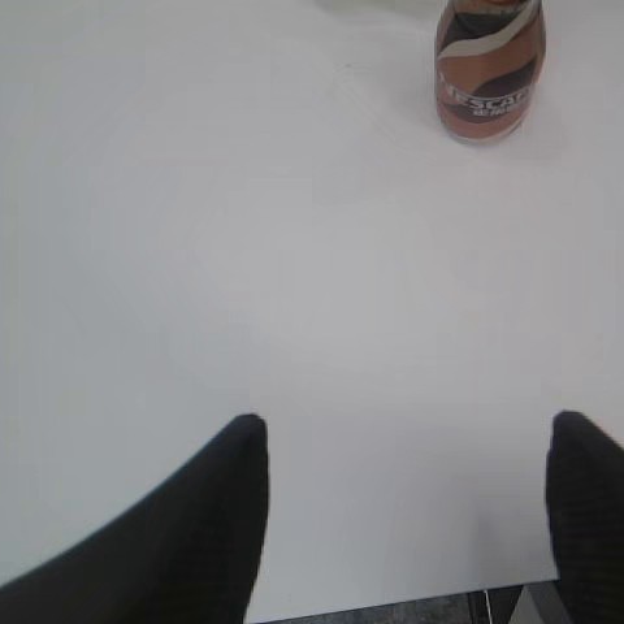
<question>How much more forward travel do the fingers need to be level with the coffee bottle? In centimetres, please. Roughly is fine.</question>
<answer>22 cm</answer>
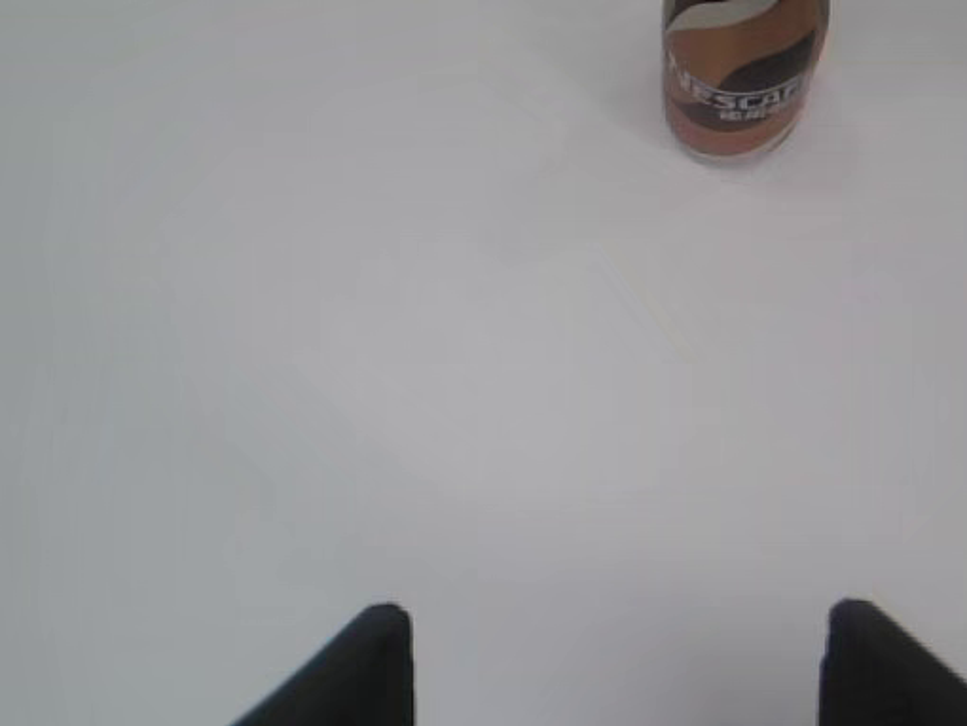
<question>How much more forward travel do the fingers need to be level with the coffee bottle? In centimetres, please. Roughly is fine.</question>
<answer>23 cm</answer>
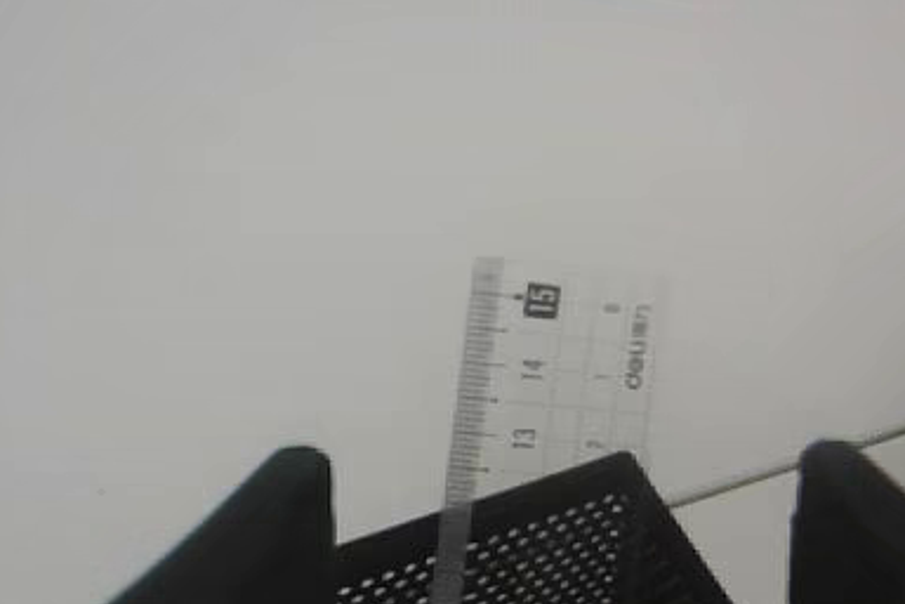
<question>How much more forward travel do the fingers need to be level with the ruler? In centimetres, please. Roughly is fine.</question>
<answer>5 cm</answer>
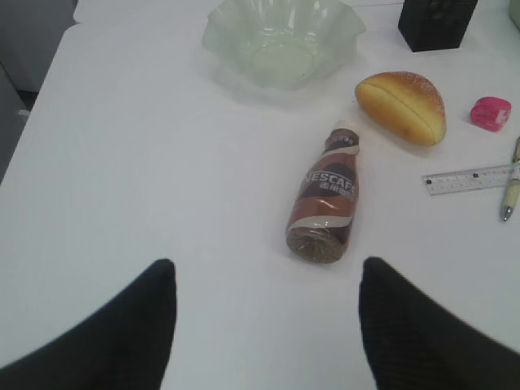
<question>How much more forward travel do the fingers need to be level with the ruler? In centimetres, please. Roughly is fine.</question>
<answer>31 cm</answer>
